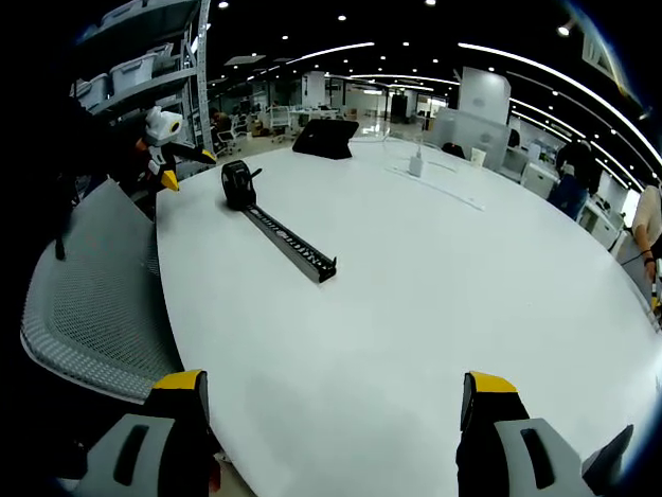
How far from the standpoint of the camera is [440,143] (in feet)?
3.549

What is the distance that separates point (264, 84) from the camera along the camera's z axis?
447.8 centimetres

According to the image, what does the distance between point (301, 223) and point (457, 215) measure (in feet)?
0.923

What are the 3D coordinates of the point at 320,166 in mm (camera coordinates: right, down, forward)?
(-29, -216, 567)

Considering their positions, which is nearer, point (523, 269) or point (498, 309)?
point (498, 309)

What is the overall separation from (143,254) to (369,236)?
1.242 feet

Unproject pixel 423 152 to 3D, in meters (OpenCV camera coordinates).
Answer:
(0.358, -0.386, 0.774)

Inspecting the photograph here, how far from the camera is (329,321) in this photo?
0.203m

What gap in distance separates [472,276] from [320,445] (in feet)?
0.843

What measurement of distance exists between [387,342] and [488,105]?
550.3 centimetres

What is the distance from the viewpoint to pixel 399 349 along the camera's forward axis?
0.177m

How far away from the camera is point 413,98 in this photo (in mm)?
4619

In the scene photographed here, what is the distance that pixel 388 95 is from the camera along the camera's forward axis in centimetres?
475.0

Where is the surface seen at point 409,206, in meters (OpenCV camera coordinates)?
(0.142, -0.079, 0.387)

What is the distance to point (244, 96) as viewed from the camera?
175.34 inches

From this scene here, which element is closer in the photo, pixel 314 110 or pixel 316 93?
pixel 314 110

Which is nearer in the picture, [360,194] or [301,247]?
[301,247]

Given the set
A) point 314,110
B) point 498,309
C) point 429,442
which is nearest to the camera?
point 429,442

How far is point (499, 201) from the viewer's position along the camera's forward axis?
44.4 cm

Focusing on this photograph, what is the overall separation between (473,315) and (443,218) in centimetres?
20.4

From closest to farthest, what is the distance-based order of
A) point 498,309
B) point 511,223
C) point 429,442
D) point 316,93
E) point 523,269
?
point 429,442, point 498,309, point 523,269, point 511,223, point 316,93

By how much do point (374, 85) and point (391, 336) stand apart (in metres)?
6.526

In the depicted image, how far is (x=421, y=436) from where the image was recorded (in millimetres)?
114
